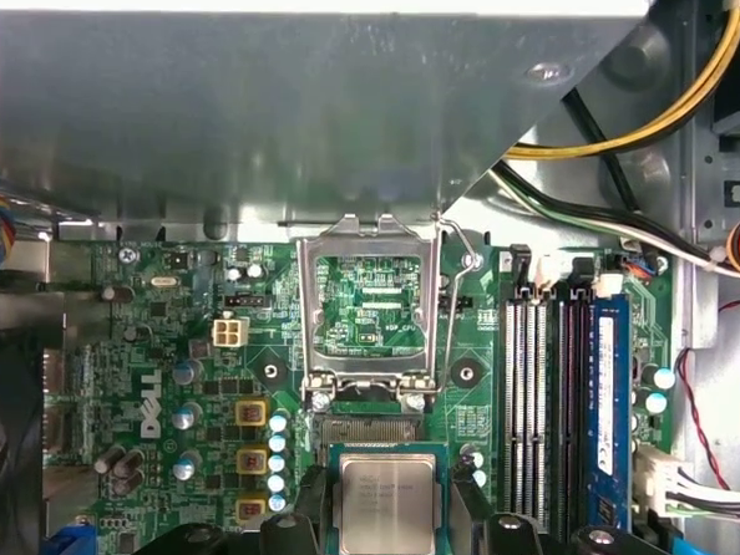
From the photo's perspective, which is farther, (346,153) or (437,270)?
(437,270)

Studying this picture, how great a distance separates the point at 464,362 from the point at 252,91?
0.471ft

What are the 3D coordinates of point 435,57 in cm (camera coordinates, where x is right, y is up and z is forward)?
(0.8, 2.6, 6.0)

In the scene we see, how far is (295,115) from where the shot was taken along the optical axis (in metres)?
0.079

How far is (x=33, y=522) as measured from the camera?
0.133 metres

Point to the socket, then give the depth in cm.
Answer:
(366, 429), 18.5 cm

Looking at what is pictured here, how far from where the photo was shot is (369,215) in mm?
172

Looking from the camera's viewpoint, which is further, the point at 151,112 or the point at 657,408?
the point at 657,408

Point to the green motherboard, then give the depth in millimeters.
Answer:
[150, 361], 187 millimeters

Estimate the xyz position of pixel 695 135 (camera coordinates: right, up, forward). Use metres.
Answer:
(0.131, 0.057, 0.201)

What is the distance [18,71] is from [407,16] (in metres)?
0.052

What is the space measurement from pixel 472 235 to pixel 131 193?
125 millimetres

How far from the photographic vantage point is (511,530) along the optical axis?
0.344 ft

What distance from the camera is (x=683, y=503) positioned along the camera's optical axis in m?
0.166

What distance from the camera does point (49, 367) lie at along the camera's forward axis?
18.1 centimetres

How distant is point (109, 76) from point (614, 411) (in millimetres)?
169

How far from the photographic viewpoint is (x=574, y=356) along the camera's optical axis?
0.184 meters

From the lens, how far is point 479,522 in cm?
11.4

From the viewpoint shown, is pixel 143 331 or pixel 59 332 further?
pixel 143 331
